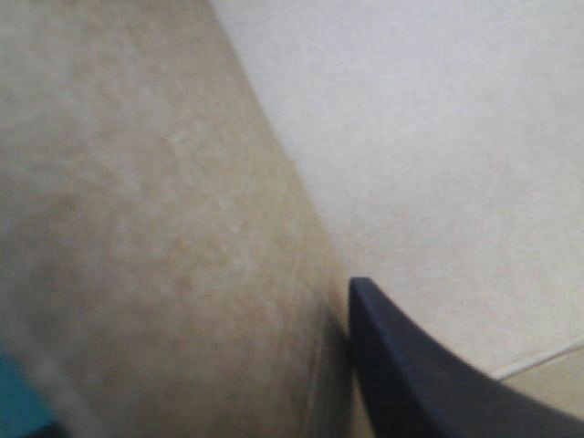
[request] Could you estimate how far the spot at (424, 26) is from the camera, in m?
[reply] 0.147
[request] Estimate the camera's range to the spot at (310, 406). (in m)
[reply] 0.076
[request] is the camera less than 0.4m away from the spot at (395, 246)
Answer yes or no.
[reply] Yes.
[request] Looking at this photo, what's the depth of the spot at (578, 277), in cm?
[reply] 16.6
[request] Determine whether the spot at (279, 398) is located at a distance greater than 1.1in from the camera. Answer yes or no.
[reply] Yes.
